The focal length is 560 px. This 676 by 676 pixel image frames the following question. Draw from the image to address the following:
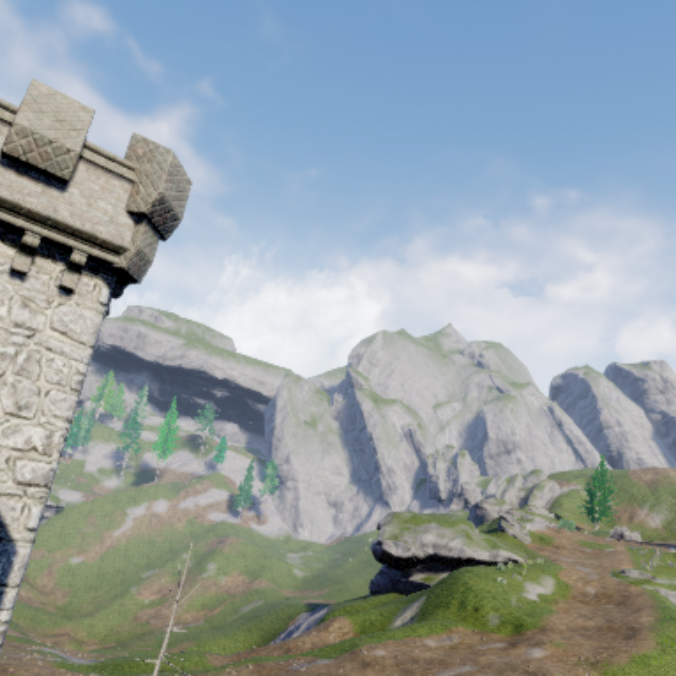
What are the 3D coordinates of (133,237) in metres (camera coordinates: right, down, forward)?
(-4.82, -2.39, 13.00)

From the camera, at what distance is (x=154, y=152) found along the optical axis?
1350cm

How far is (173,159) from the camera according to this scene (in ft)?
44.4

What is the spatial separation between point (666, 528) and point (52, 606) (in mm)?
80123

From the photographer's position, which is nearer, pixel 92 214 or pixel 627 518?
pixel 92 214

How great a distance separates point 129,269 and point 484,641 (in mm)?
32565

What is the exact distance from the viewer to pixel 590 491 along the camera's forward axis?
72932 millimetres

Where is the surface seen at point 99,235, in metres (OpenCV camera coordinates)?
(-5.40, -2.34, 12.49)

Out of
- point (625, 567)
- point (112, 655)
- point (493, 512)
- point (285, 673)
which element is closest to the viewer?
point (285, 673)

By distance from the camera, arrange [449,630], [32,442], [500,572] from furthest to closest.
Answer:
[500,572], [449,630], [32,442]

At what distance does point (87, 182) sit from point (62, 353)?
393 cm

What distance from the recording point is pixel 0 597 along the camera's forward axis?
1075 centimetres

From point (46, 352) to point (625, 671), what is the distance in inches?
1248

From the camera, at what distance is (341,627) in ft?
144

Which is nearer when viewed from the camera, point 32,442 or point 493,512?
point 32,442

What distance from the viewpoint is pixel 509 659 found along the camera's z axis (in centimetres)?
3096

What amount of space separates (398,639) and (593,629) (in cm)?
1212

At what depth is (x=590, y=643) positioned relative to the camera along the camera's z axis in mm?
33058

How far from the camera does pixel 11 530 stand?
1101cm

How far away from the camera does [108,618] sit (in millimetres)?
72579

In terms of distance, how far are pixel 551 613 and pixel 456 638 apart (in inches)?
298

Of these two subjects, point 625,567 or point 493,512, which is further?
point 493,512

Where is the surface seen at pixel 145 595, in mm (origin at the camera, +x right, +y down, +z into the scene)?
(-26601, 35191, 78168)
